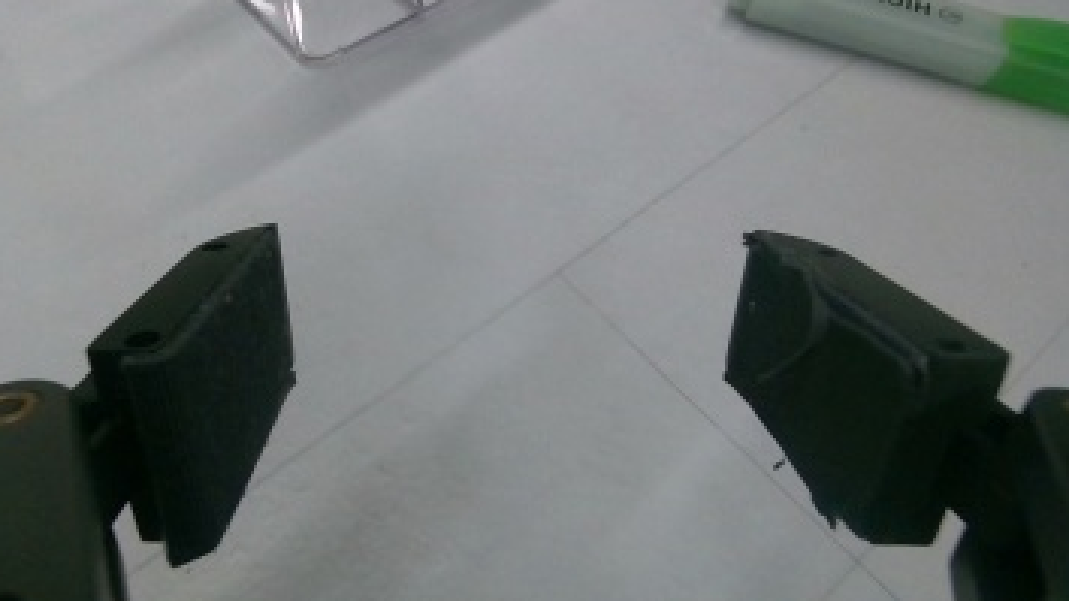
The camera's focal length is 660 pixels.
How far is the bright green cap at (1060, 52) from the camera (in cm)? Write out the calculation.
True size ~ 2.5 cm
Endpoints: (1046, 103), (1068, 25)
Size in the image = sqrt((1068 - 1046)**2 + (103 - 25)**2) = 81 px
Depth = focal length * true size / size in the image = 660 * 2.5 / 81 = 20.4 cm
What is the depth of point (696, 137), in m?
0.19
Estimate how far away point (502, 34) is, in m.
0.21
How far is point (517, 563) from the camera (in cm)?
13.4
